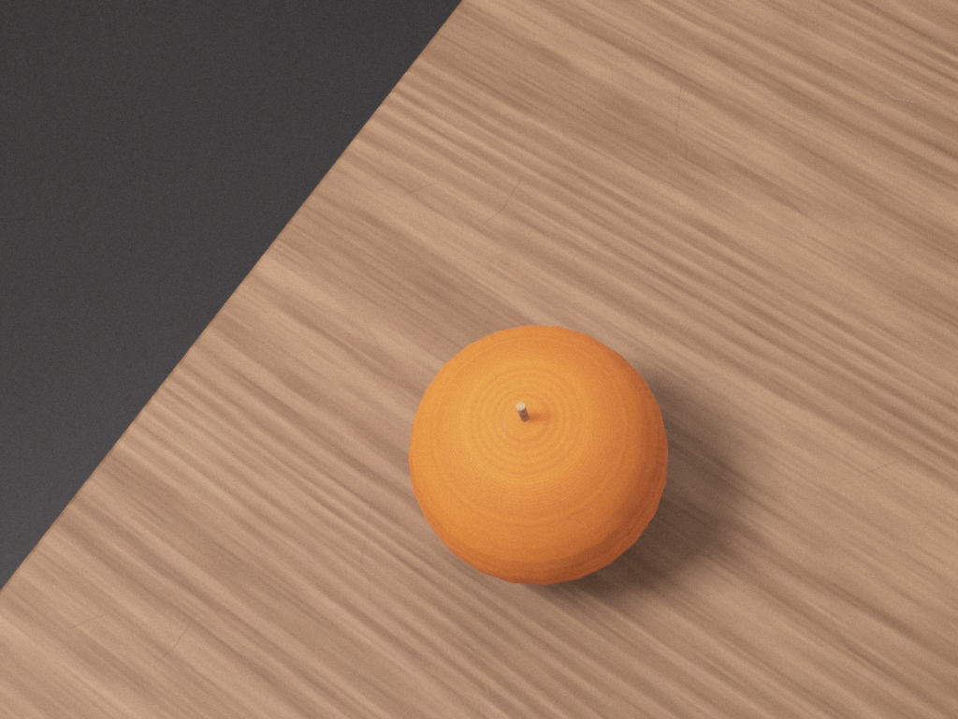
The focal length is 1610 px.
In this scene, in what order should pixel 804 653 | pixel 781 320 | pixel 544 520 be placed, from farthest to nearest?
pixel 781 320 > pixel 804 653 > pixel 544 520

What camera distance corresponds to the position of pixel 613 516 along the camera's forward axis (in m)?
0.46

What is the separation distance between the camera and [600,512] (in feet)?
1.48

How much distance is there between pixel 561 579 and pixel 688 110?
17.9cm

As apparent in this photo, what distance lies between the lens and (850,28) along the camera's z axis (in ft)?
1.83

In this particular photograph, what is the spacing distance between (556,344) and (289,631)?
0.432 feet

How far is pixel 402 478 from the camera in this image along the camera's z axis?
1.721 feet

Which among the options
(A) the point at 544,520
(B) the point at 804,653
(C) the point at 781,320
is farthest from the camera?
(C) the point at 781,320

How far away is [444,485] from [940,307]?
7.01 inches

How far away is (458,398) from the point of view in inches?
18.12

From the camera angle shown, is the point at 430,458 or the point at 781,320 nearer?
the point at 430,458

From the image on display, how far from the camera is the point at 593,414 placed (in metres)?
0.45

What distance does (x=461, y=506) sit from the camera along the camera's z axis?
0.46m

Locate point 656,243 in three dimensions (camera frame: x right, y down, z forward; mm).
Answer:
(60, -39, 541)

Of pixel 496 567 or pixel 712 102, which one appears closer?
pixel 496 567

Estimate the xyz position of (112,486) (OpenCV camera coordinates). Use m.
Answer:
(-0.122, 0.042, 0.538)

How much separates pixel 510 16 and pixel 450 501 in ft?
0.67

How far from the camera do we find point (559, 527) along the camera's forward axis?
45.0 cm

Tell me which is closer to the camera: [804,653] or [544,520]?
[544,520]

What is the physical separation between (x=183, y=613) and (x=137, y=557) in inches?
1.00

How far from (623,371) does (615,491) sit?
0.04 m

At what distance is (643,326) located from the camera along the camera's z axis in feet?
1.74

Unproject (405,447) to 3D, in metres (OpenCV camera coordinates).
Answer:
(-0.024, 0.029, 0.528)
